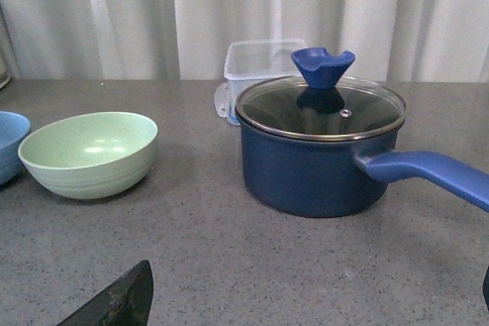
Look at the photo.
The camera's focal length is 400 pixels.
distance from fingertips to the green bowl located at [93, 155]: 0.439 m
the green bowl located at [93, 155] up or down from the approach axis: down
